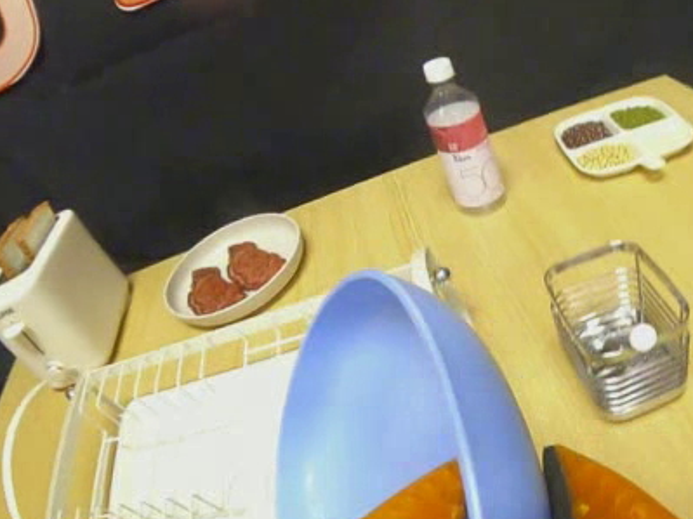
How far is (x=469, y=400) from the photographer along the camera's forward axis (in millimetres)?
121

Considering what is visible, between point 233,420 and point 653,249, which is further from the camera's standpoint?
point 233,420

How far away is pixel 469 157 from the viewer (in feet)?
1.78

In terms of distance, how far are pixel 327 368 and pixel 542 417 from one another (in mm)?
184

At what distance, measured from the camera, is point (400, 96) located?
78.1 cm

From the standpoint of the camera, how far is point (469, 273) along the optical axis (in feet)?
1.70

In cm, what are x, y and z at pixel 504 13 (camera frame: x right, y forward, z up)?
(20.3, 70.2, 39.6)

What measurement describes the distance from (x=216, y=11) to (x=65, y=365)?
1.800 feet

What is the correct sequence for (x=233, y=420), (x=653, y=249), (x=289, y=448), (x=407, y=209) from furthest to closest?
(x=407, y=209)
(x=233, y=420)
(x=653, y=249)
(x=289, y=448)

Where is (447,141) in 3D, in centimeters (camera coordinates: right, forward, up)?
(9.5, 53.8, 13.2)

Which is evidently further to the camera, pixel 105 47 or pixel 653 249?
pixel 105 47

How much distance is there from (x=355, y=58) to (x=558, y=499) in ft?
2.44

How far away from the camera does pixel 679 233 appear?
17.06 inches

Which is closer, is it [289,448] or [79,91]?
[289,448]

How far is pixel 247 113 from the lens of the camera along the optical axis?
0.79 metres

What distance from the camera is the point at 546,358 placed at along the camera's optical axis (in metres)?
0.40

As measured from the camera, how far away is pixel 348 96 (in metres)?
0.78

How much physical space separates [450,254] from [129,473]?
1.324 feet

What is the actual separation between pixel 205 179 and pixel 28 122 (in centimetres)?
32.6

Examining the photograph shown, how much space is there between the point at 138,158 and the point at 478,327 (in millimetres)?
620

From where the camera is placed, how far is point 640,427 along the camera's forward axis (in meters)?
0.31

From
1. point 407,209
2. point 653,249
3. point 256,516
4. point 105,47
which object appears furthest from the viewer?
point 105,47

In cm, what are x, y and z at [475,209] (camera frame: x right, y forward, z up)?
(13.4, 58.6, 6.1)
